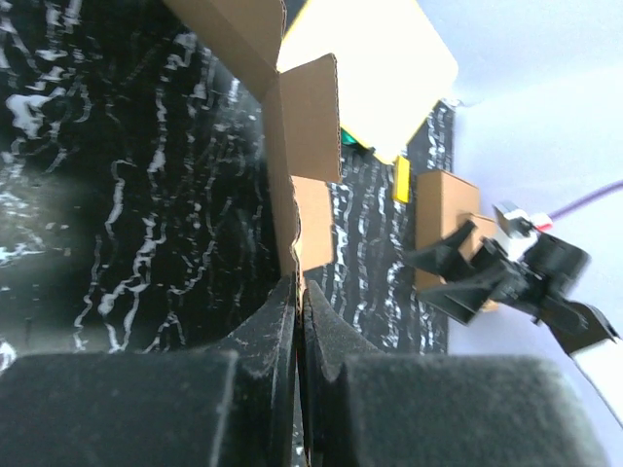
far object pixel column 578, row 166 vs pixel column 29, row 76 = pixel column 578, row 166
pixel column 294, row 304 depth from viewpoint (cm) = 11.2
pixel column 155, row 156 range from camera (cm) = 42.5
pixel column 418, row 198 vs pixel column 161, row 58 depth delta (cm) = 37.0
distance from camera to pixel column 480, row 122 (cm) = 97.2
